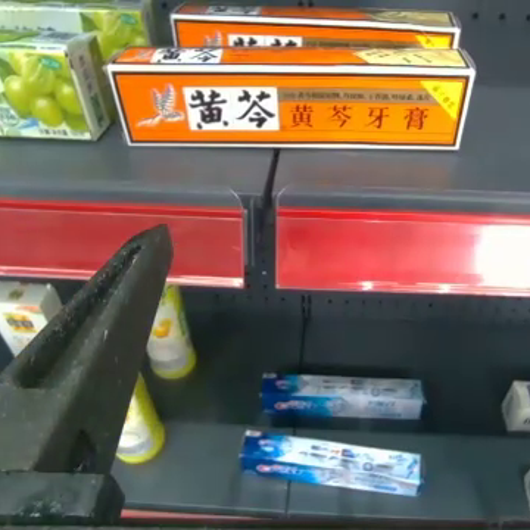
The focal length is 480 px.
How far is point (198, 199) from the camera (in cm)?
23.9
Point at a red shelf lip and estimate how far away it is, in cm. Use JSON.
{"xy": [382, 251], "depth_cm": 24.5}
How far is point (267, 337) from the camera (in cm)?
71.2
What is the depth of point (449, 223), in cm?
23.8
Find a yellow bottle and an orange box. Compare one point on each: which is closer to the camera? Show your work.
Yellow bottle: at (142, 432), depth ≈ 54.1 cm
Orange box: at (205, 96), depth ≈ 25.6 cm
Compare the depths: 25.6 < 54.1
Closer to the camera: orange box
